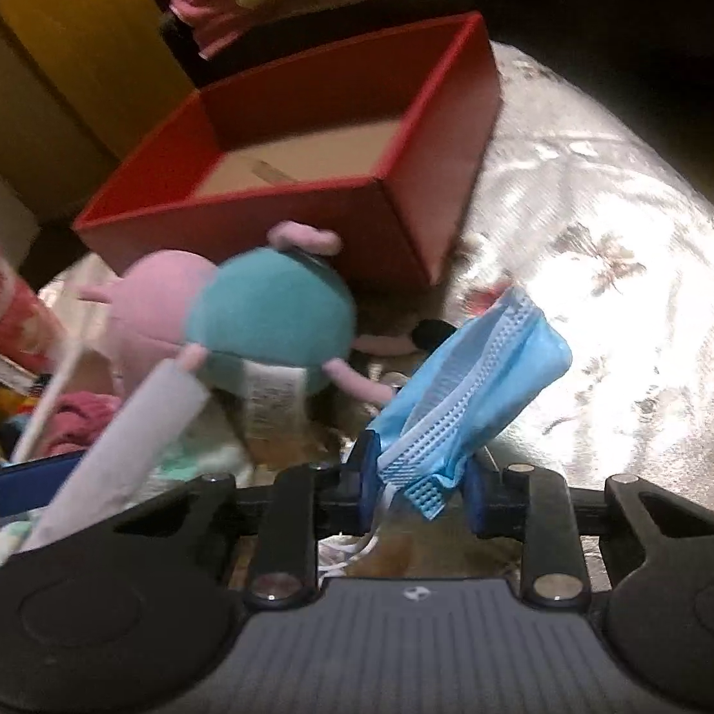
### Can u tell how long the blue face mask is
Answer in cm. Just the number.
5.7

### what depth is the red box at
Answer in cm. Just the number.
32.3

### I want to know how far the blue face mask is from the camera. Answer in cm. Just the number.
11.6

